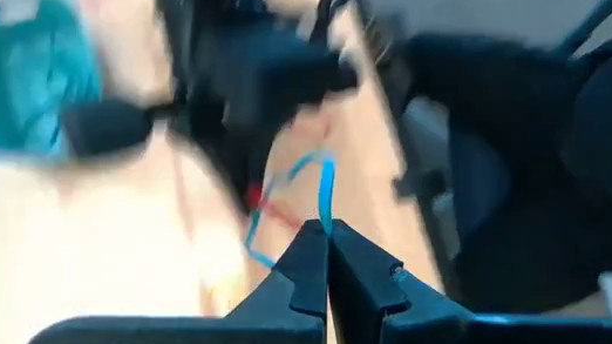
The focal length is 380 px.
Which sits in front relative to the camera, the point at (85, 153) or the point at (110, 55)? the point at (85, 153)
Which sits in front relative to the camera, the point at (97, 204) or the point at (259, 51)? the point at (259, 51)
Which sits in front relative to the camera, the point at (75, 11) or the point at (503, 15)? the point at (75, 11)
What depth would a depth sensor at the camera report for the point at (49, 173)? 35.3 cm
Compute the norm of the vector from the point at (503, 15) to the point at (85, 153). 161.1 cm
